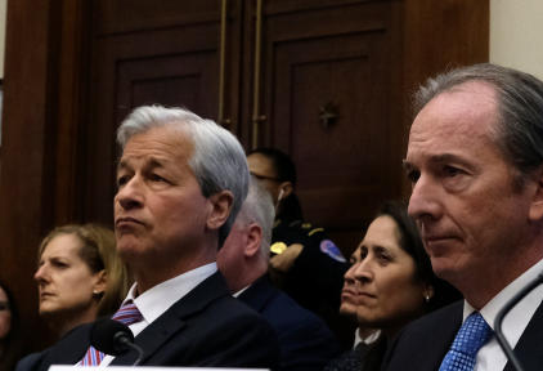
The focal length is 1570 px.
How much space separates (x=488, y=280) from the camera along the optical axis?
249 centimetres

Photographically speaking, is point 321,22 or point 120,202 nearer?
point 120,202

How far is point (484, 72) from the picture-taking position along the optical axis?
8.28 feet

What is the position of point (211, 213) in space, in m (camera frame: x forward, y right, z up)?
(3.25, -0.12, -0.06)

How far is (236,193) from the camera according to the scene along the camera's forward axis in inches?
130

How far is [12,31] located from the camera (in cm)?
651

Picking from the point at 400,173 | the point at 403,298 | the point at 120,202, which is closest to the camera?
the point at 120,202

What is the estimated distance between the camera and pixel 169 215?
10.4 feet

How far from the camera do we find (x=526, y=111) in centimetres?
251

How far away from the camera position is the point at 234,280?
4.24 m

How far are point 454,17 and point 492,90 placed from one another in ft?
9.64

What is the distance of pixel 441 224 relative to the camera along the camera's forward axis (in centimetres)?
247

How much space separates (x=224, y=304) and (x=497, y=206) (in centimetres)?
77

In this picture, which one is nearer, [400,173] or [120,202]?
[120,202]

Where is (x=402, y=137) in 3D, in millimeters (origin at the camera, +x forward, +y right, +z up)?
(5542, 460, 170)

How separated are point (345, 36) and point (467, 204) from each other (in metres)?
3.43

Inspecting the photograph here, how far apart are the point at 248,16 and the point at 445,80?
3.52 meters

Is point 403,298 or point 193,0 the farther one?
point 193,0

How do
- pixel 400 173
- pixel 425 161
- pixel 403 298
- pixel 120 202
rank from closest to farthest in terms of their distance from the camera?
pixel 425 161, pixel 120 202, pixel 403 298, pixel 400 173

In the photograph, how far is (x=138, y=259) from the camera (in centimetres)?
317

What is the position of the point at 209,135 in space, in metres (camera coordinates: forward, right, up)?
(3.28, -0.13, 0.10)

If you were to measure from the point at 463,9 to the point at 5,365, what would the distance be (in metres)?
2.07

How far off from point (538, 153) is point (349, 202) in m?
3.24
